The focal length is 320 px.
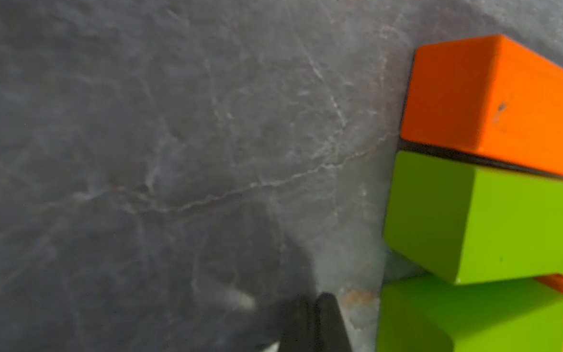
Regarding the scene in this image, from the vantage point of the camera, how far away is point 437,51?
9.1cm

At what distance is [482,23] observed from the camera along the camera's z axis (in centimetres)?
11.1

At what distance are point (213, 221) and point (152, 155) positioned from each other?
22 millimetres

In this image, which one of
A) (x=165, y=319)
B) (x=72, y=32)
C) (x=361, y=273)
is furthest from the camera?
(x=361, y=273)

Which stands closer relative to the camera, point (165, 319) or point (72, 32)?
point (72, 32)

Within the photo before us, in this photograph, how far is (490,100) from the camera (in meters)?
0.08

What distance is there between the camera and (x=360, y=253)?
109mm

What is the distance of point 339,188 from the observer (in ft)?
0.33

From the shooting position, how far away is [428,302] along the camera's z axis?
0.10 m

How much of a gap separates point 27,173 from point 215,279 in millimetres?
48

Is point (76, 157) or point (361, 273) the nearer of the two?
point (76, 157)

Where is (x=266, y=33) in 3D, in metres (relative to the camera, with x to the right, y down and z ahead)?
(-0.004, -0.035, 0.081)

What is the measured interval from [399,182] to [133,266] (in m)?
0.08

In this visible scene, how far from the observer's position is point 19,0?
0.06 m

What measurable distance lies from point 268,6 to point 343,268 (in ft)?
0.25

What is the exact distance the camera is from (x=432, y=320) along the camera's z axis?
0.10 meters

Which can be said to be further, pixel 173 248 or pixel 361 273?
pixel 361 273

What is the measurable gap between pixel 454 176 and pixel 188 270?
7.4 centimetres

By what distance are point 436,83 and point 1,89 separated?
105 mm

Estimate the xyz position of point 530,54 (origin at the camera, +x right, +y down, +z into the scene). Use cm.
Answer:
(6.8, -3.1, 8.0)

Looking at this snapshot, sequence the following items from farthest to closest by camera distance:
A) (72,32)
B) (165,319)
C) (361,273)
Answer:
(361,273) → (165,319) → (72,32)

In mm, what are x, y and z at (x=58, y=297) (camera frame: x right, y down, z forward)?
(-48, 24, 77)

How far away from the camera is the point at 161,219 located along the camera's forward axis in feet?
0.27
